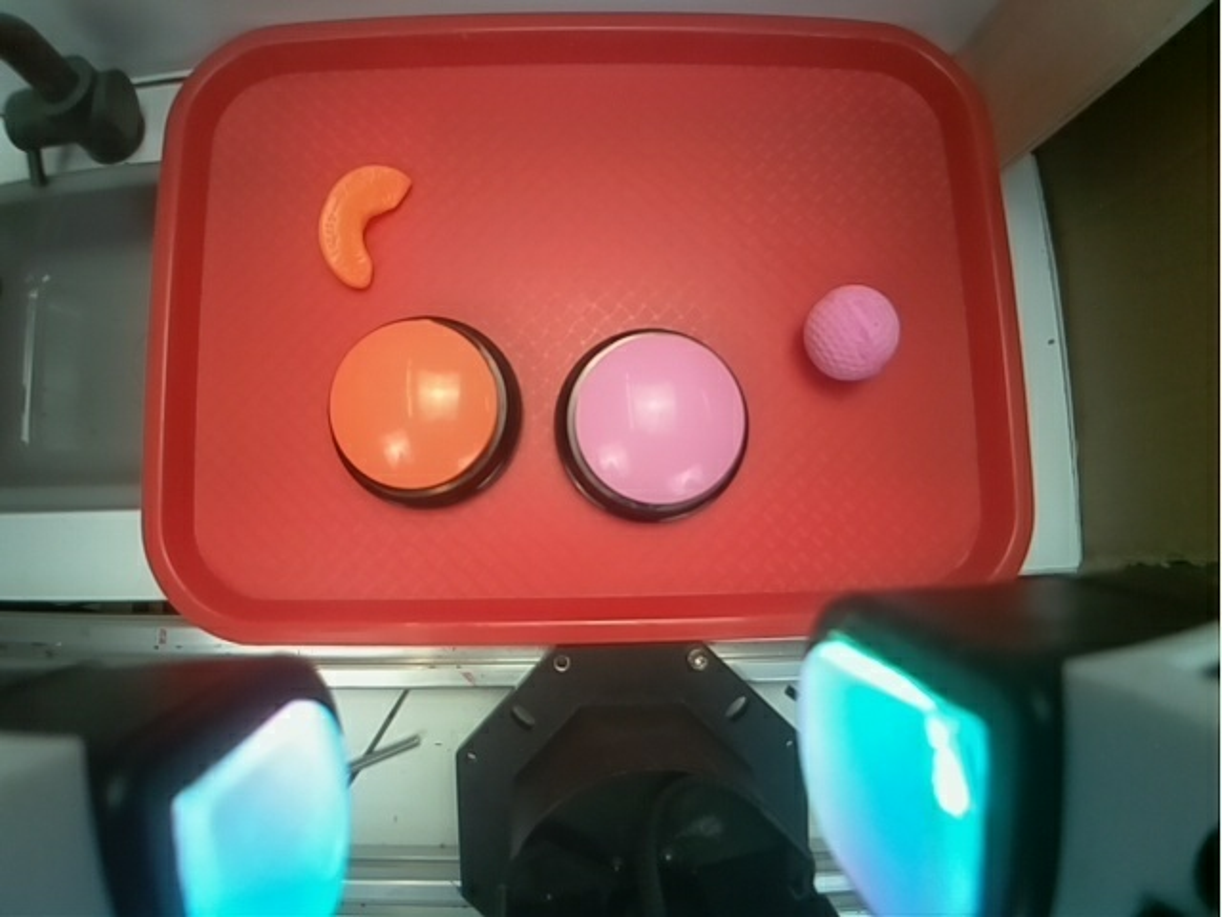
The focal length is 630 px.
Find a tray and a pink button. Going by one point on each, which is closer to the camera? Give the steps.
Tray: pixel (571, 113), depth ≈ 31.1 cm
Pink button: pixel (657, 421), depth ≈ 26.5 cm
Compare the depths: 26.5 < 31.1
Answer: pink button
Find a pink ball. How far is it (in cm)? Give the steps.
Location: (854, 333)
Edges: (817, 369), (886, 300)
Size in pixels = √((886 - 817)² + (369 - 300)²) = 98 px
Actual size ≈ 4.0 cm
Distance from the camera = focal length · actual size / size in pixels = 630 · 4.0 / 98 = 25.7 cm
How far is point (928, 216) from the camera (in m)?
0.308
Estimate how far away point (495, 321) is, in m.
0.301
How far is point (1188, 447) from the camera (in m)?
0.248
